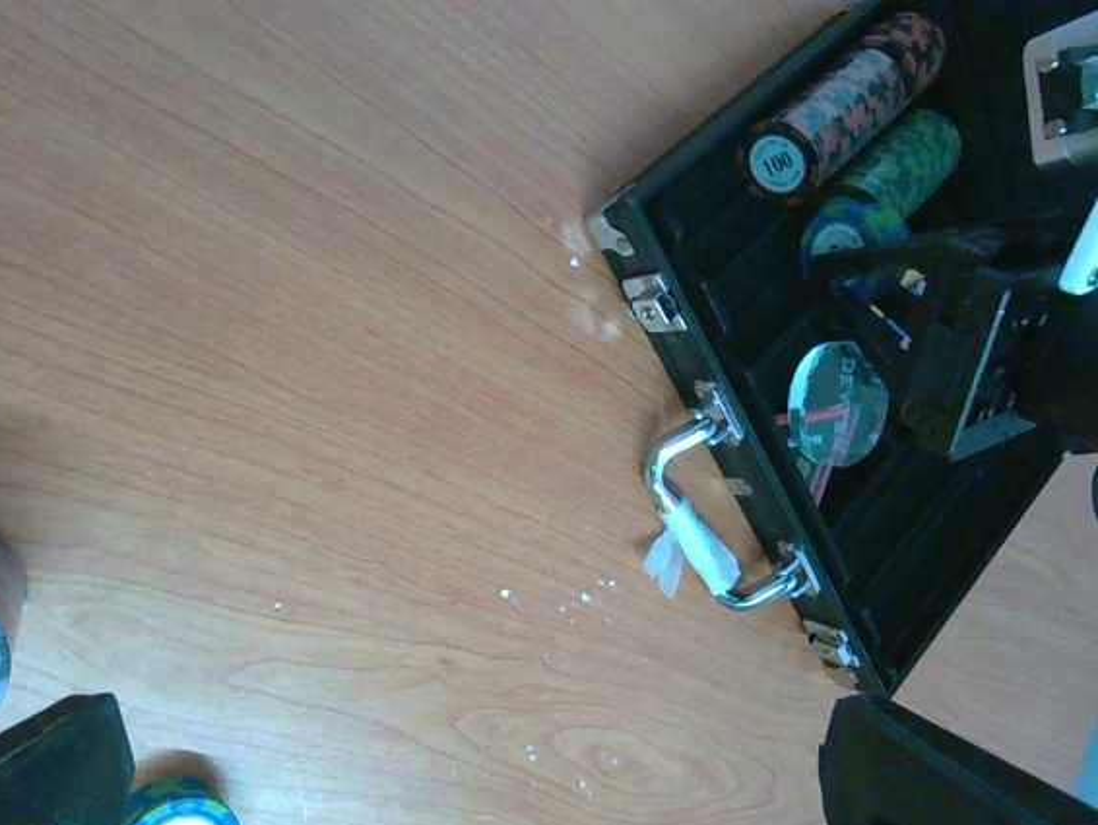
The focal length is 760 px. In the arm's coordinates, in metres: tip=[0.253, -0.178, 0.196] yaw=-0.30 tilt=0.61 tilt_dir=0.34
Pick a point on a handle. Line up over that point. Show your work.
Handle: at (712, 428)
Going straight down, the gripper lands at: (205, 532)
Error right in the image ≈ 0.205 m
Error up in the image ≈ 0.033 m
Image right, in the arm's axes = (cos(yaw), sin(yaw)) = (cos(-0.30), sin(-0.30)) = (0.955, -0.296)
Image up, in the arm's axes = (-sin(yaw), cos(yaw)) = (0.296, 0.955)
Move = error right × image right + error up × image up = 0.205 × (0.955, -0.296) + 0.033 × (0.296, 0.955) = (0.206, -0.029) m
Target = tip + move = (0.253, -0.178) + (0.206, -0.029) = (0.459, -0.207) m
Length of the move = √(0.206² + (-0.029)²) = 0.208 m
Lined up before moving (within 0.02 m)? 0.208 ≥ 0.02, so no
